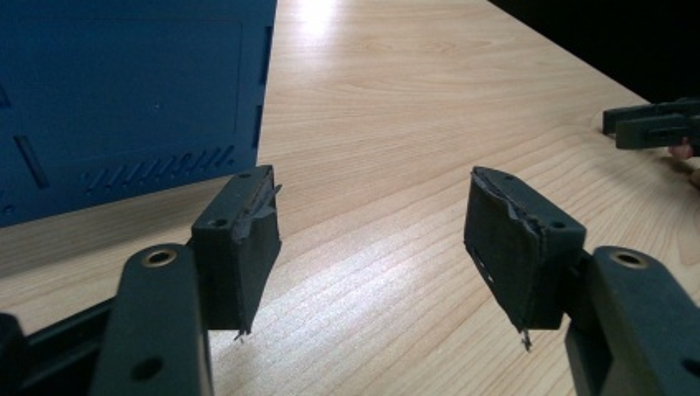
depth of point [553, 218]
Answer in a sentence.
Point [553, 218] sits 7.6 centimeters from the camera.

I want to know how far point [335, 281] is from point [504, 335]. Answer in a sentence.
The distance from point [335, 281] to point [504, 335] is 8.1 centimeters.

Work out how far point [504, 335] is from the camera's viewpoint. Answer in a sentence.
Point [504, 335] appears at a camera distance of 16.2 centimeters.

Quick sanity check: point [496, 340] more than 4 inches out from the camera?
yep

